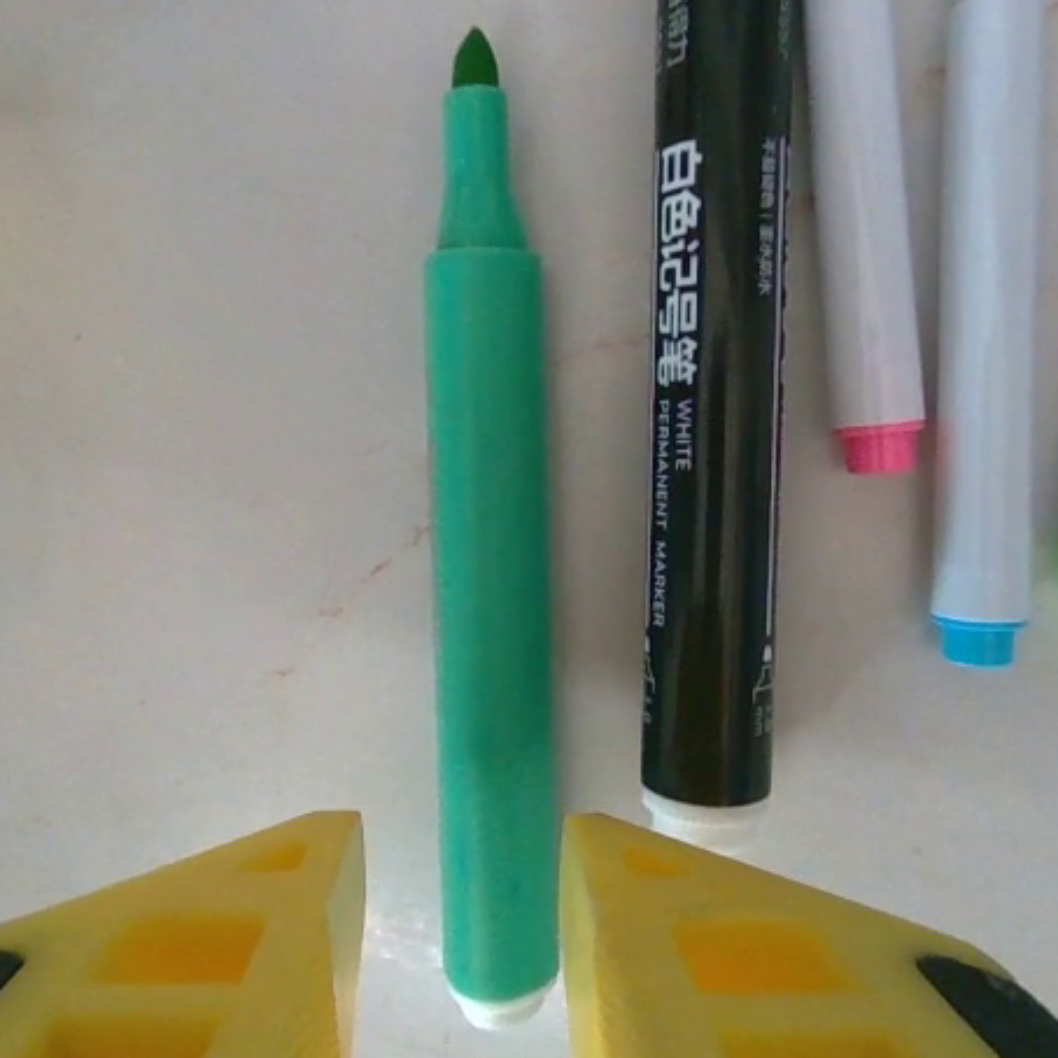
The length of the green marker is about 12.2 cm.
Measured across, the green marker comes to 1.4 cm.
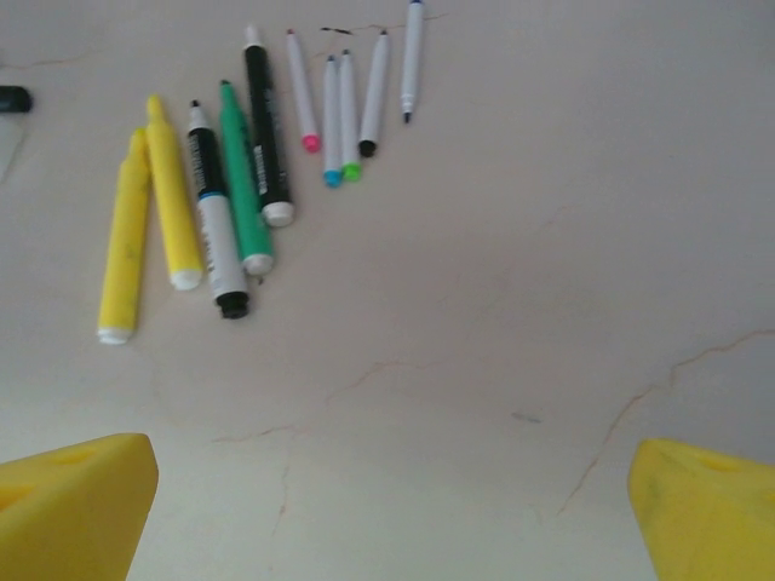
Measured across, the yellow highlighter seen at (182, 247) comes to 1.5 cm.
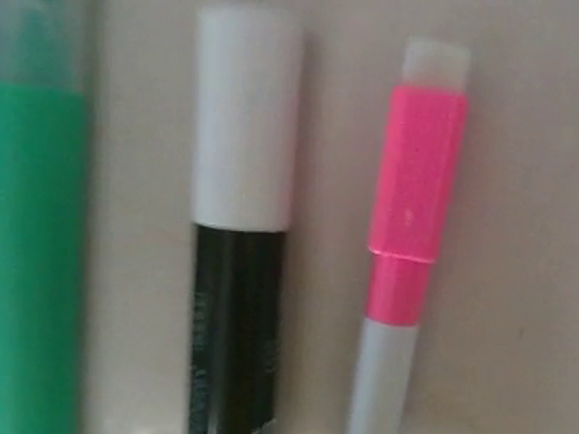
Measured across, the white cap seen at (251, 47) comes to 1.5 cm.
